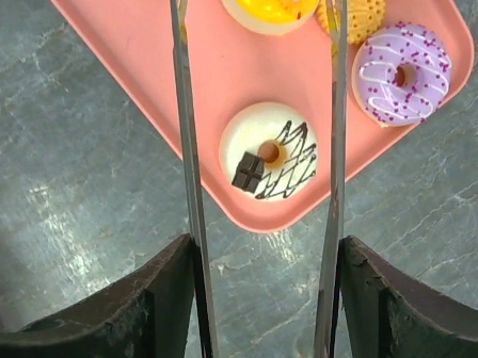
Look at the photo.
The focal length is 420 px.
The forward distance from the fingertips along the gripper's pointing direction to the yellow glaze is 17.1 cm.
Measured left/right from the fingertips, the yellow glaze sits 1.2 cm right.
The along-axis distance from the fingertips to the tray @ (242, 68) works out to 16.9 cm.
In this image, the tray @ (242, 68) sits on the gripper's left.
